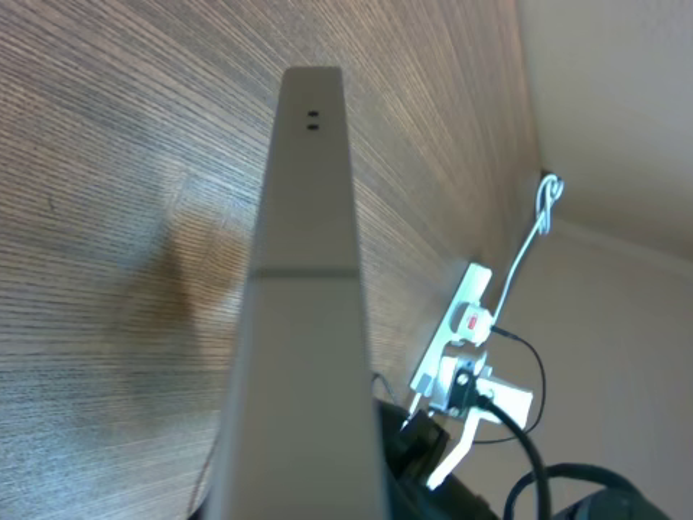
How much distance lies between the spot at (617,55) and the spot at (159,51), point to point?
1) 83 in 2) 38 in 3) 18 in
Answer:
3) 18 in
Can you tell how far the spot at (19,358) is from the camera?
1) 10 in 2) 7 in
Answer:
2) 7 in
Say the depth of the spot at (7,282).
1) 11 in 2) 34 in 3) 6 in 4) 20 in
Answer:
3) 6 in
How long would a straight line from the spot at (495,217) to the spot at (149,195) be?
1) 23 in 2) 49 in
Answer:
1) 23 in
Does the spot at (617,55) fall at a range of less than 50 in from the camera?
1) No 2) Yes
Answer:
2) Yes
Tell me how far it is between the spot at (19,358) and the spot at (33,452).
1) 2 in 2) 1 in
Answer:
1) 2 in
